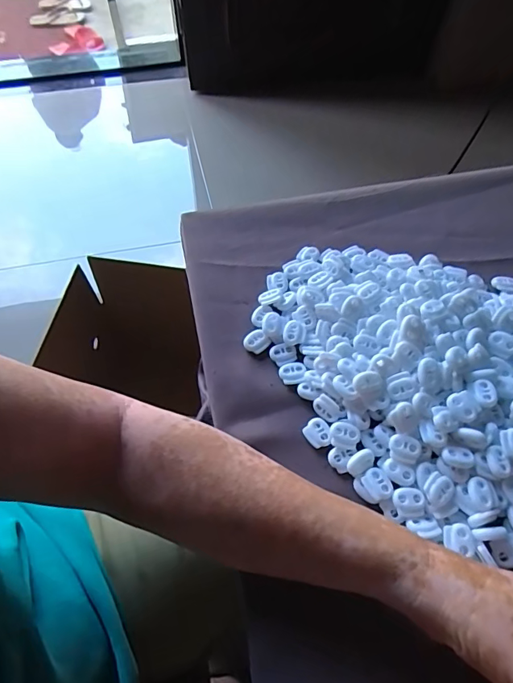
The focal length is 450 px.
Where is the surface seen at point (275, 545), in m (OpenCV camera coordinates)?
(0.011, 0.119, 0.261)

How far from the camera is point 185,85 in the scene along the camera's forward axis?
169.0cm

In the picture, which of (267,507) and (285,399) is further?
(285,399)

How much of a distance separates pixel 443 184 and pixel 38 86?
66.36 inches

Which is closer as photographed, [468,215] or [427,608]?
[427,608]

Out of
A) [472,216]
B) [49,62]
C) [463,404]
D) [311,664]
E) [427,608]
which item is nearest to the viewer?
[427,608]

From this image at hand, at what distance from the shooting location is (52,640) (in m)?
0.299

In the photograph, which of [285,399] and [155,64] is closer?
[285,399]

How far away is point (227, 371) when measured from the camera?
36.6 centimetres

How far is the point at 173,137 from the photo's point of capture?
91.97 inches

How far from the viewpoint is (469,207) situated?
0.464 m

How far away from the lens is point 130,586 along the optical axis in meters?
0.373

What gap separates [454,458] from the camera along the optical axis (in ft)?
1.013

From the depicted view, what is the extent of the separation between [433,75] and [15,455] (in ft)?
6.008

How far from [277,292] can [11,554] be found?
0.919 feet

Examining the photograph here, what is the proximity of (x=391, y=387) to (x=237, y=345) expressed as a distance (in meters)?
0.130

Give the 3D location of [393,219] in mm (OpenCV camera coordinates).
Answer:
(139, -124, 453)

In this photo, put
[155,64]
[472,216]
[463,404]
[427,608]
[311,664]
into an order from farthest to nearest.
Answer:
[155,64]
[472,216]
[463,404]
[311,664]
[427,608]

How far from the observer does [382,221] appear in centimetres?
45.2

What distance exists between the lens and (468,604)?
22.4 centimetres

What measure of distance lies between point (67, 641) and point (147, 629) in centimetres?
9.1

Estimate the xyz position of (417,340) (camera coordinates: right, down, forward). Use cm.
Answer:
(12.3, -0.1, 34.1)

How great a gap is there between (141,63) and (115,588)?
6.050 ft
